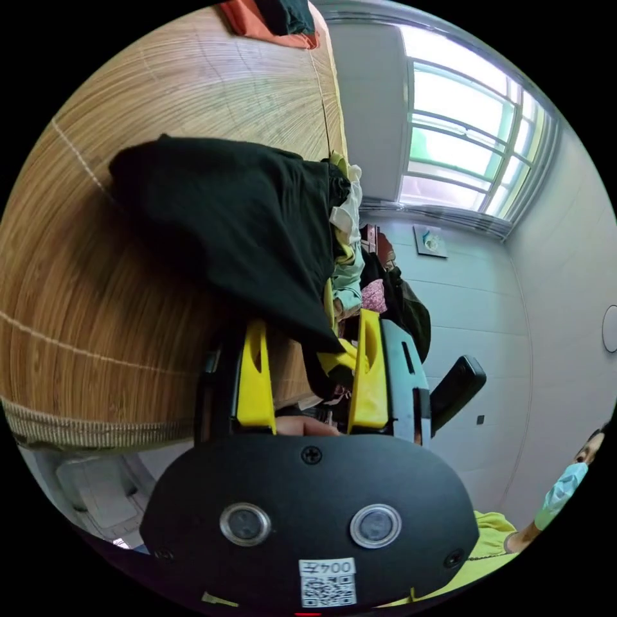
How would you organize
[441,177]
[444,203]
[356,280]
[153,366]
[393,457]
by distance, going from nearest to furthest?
[393,457] < [153,366] < [356,280] < [441,177] < [444,203]

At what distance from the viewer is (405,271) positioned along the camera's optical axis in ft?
6.493

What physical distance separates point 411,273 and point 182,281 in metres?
2.321

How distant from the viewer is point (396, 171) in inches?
61.74

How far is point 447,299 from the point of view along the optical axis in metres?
1.762

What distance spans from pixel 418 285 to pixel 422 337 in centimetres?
138.5

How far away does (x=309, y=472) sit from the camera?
4.1 cm

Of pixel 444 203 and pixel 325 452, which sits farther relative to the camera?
pixel 444 203

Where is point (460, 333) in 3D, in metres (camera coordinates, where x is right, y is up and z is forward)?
(1.691, -0.222, 1.612)

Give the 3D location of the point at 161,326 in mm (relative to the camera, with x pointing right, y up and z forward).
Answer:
(-84, -7, 83)

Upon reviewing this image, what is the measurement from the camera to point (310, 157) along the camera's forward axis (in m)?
0.308

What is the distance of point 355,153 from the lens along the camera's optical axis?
1.470m

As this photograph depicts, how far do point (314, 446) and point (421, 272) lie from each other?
238.2 centimetres

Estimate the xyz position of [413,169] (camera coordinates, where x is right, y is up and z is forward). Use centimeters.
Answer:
(125.8, 174.9, 155.8)

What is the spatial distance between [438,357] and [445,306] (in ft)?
1.939

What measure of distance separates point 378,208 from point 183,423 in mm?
2661

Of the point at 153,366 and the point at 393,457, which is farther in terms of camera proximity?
the point at 153,366

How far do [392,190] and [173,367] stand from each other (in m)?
2.612

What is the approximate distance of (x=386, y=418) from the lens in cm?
6.1

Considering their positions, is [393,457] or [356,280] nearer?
[393,457]

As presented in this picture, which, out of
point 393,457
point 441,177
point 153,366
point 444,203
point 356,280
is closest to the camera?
point 393,457

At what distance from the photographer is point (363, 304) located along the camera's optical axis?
0.698 metres

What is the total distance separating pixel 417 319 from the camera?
839 millimetres
